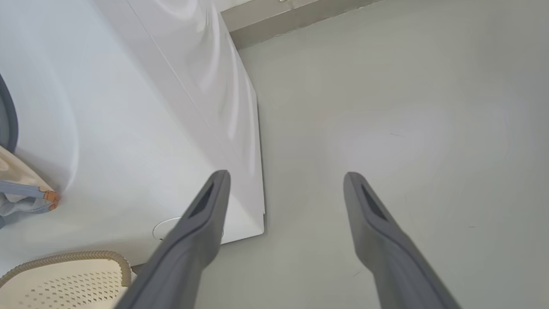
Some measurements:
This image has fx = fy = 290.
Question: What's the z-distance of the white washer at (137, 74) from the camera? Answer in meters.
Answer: 0.241m

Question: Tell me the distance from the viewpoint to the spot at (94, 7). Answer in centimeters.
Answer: 20.0cm

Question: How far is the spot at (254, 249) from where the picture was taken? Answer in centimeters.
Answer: 46.6cm

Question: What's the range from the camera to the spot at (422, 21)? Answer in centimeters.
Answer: 71.4cm

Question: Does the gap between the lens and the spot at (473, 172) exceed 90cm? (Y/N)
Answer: N

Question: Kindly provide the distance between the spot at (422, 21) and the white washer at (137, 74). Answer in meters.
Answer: 0.746m

